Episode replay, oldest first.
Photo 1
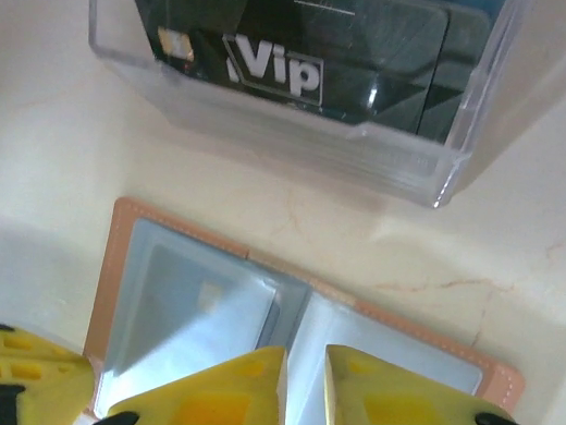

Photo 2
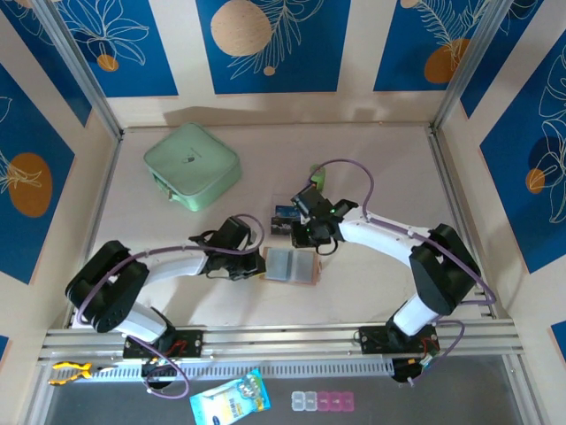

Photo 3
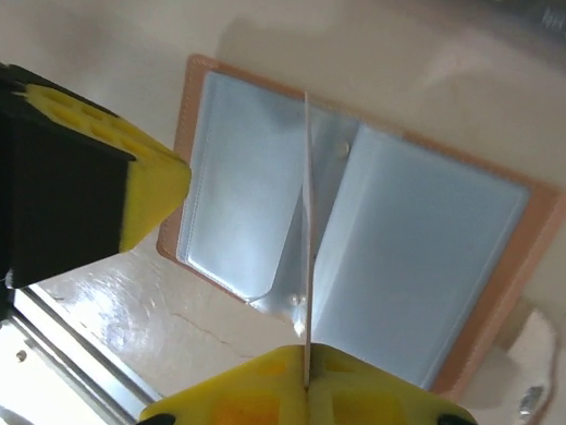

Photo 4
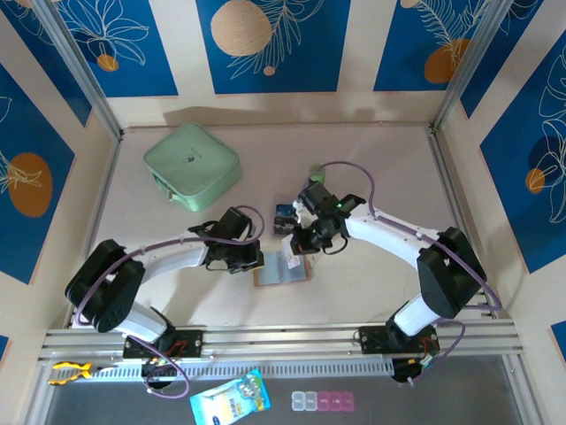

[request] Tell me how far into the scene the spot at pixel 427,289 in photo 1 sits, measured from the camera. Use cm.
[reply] 14.0 centimetres
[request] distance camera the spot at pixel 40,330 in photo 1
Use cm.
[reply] 20.5 centimetres
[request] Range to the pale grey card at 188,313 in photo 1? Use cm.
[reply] 16.2 centimetres
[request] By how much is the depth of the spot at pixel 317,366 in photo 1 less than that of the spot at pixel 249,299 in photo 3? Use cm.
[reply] 6.0 centimetres
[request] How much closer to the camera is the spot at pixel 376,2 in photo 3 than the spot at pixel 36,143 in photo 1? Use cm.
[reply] 3.7 centimetres
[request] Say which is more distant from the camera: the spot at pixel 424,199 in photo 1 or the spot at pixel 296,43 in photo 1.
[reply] the spot at pixel 424,199 in photo 1
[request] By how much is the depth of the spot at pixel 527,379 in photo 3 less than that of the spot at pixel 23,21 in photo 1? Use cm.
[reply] 2.7 centimetres
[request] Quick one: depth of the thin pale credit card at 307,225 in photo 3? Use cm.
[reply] 17.5 centimetres
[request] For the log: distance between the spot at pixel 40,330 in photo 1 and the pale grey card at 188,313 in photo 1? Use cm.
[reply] 9.1 centimetres
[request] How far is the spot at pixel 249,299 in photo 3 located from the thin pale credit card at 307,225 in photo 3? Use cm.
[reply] 5.7 centimetres
